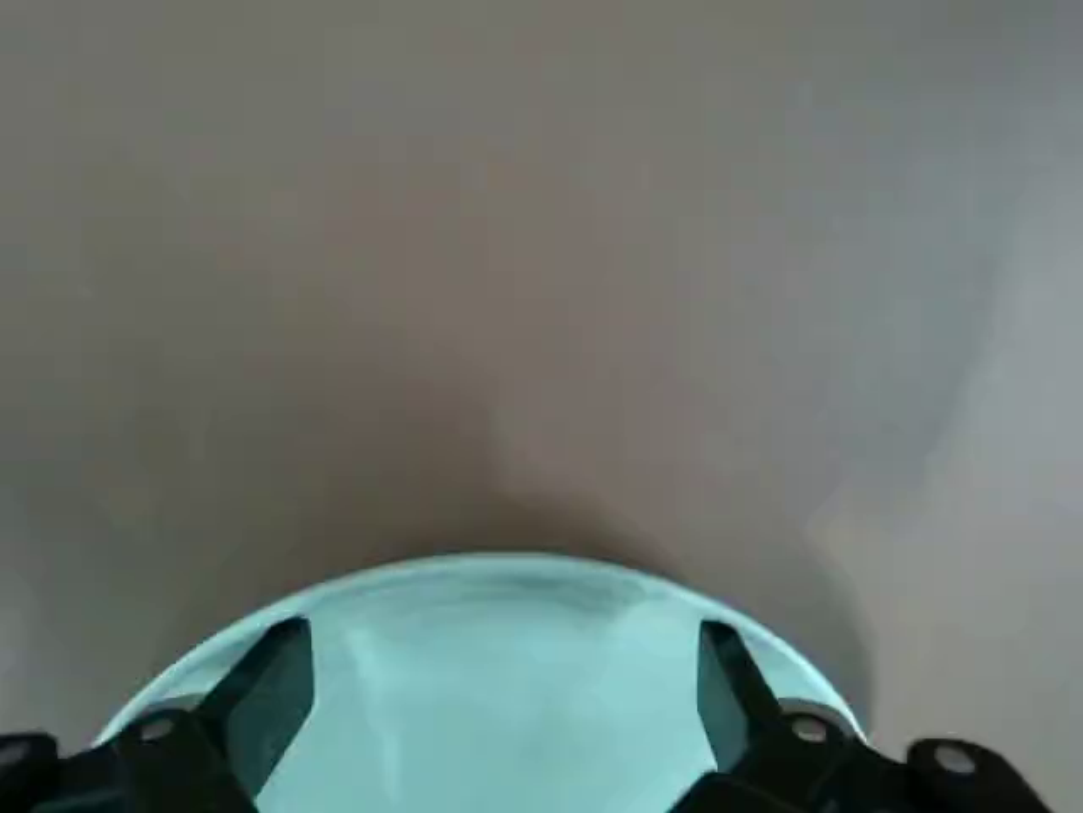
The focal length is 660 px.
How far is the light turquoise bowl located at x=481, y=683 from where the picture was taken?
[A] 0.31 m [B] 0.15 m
[B]
